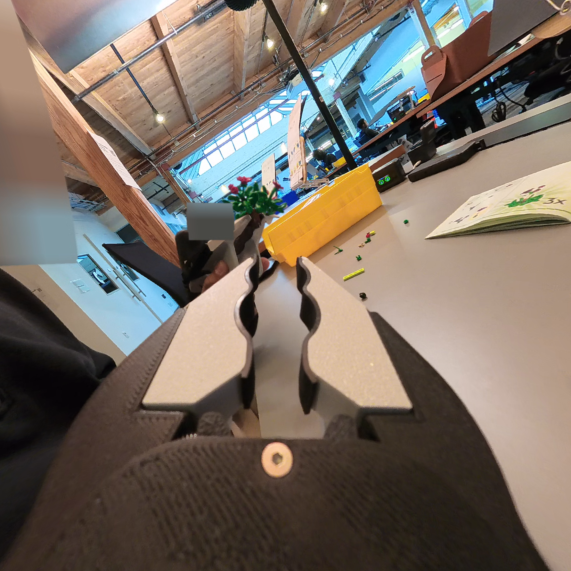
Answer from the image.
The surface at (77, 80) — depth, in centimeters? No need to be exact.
It's 288 cm away.

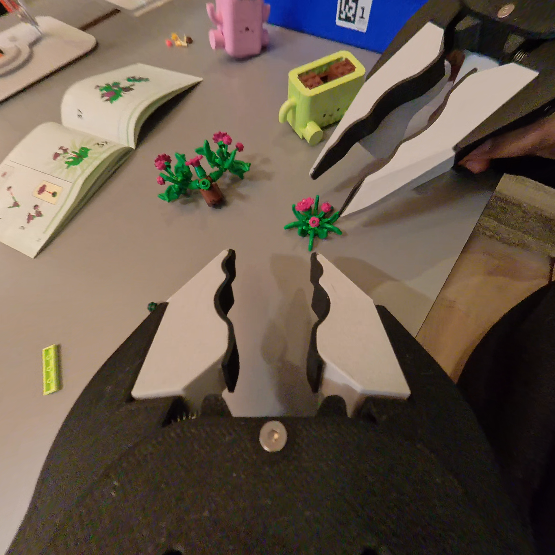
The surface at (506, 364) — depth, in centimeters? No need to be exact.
It's 13 cm away.

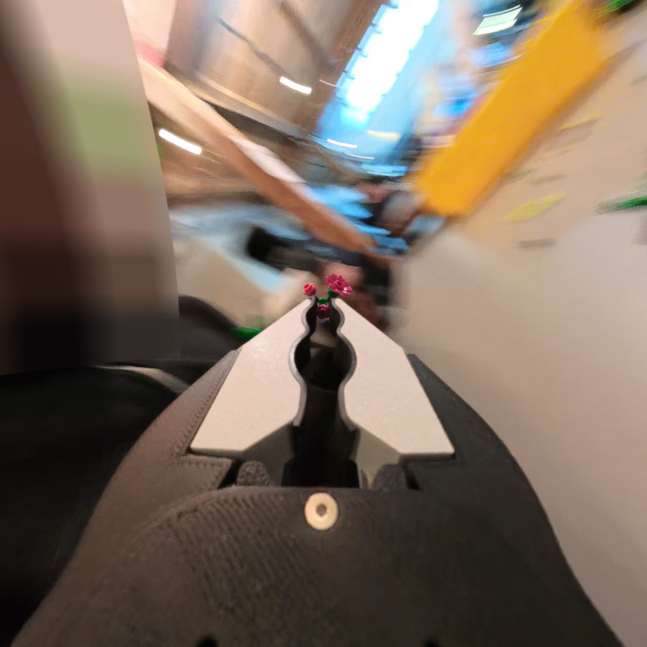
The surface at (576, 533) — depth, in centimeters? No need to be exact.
It's 9 cm away.

